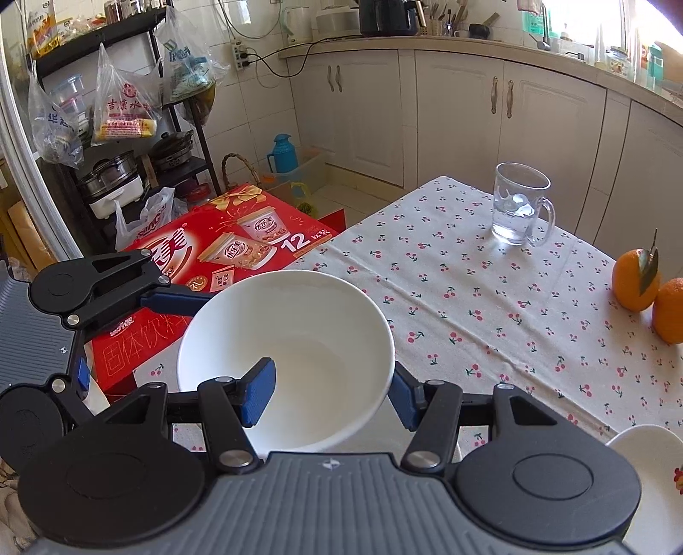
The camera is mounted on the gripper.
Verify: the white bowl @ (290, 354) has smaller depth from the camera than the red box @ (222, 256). Yes.
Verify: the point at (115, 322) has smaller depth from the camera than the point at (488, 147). Yes.
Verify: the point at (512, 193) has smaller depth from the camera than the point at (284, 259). Yes.
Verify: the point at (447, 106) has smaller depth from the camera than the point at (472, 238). No.
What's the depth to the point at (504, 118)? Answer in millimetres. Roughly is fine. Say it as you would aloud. Eight hundred seventy-five millimetres.
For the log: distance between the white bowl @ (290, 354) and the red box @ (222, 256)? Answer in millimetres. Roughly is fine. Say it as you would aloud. Three hundred sixty-three millimetres.
